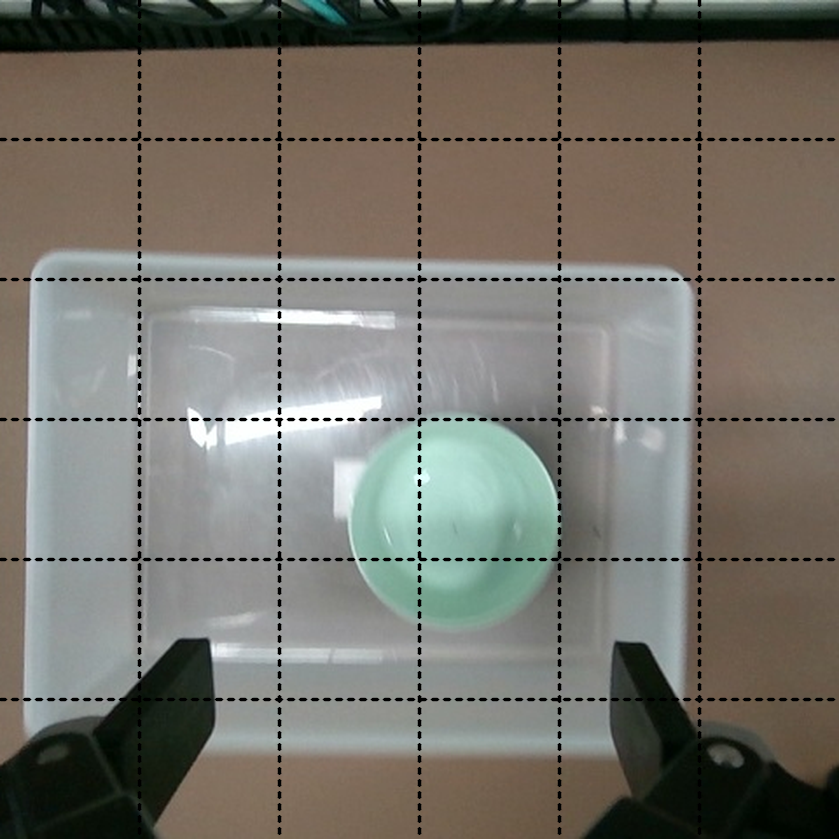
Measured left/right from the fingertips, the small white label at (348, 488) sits 5.6 cm to the left.
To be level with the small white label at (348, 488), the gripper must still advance 26.1 cm.
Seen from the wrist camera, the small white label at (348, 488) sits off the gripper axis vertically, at 0.1 cm up.
